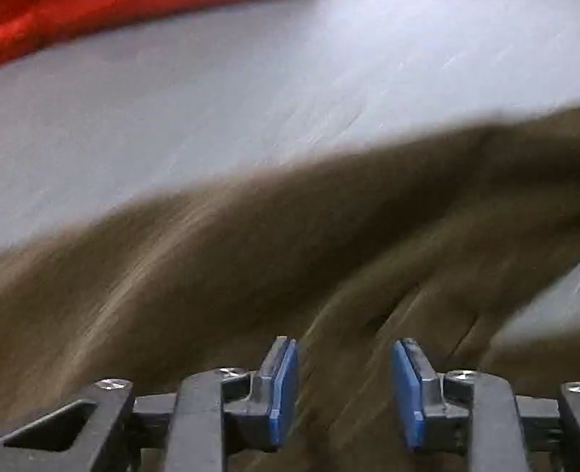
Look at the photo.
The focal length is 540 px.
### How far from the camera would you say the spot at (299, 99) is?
roughly 447 millimeters

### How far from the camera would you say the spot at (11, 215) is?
roughly 373 millimeters

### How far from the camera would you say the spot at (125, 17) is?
roughly 703 millimeters

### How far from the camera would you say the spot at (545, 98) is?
roughly 403 millimeters

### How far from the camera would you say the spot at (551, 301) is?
roughly 228 millimeters

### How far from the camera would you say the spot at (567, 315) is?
roughly 221 millimeters

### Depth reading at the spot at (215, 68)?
roughly 530 millimeters

